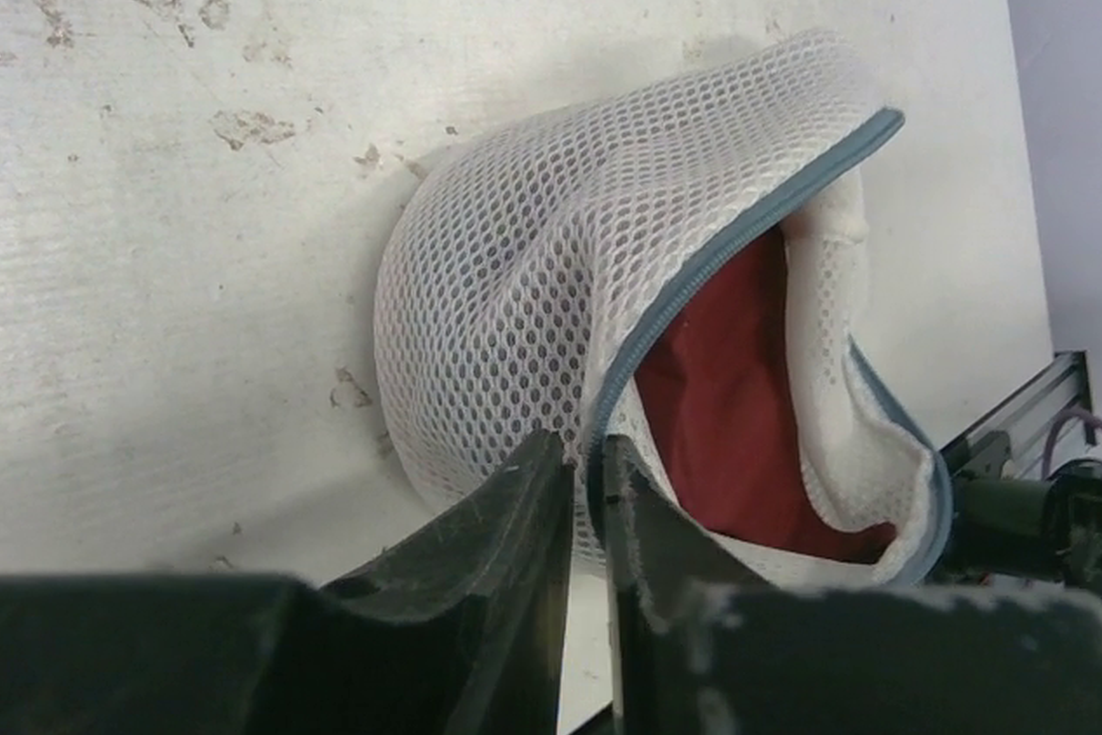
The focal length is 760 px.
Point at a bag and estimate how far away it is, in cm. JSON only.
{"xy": [625, 281], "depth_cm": 15.1}
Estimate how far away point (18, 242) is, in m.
0.175
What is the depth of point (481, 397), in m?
0.177
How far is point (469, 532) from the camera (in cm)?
9.2
